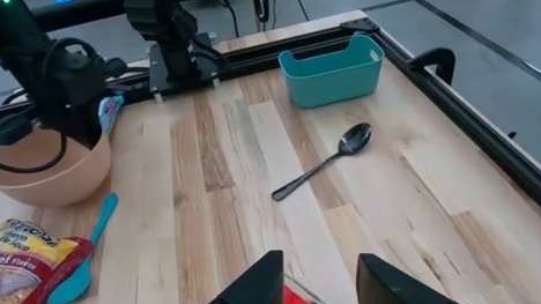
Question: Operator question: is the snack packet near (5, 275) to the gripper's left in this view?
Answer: Yes

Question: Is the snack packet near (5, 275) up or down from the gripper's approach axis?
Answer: Down

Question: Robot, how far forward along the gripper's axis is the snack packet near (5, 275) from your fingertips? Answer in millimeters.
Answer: 230 mm

